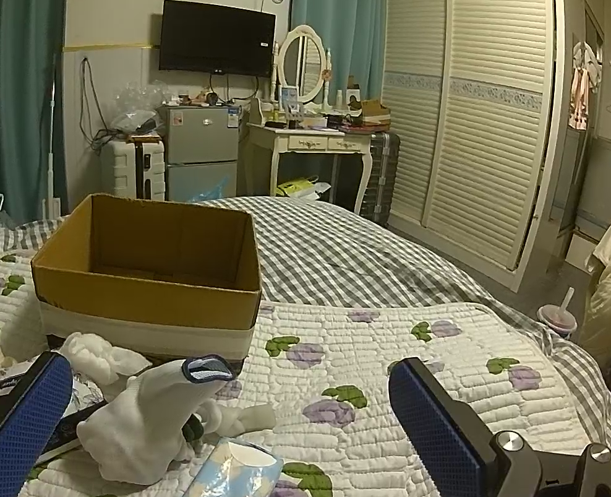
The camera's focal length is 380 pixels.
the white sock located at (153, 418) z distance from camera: 233 mm
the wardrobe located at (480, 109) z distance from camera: 2095 mm
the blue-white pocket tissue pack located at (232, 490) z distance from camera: 214 mm
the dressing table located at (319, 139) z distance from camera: 2199 mm
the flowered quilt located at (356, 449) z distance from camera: 288 mm
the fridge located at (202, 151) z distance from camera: 1868 mm
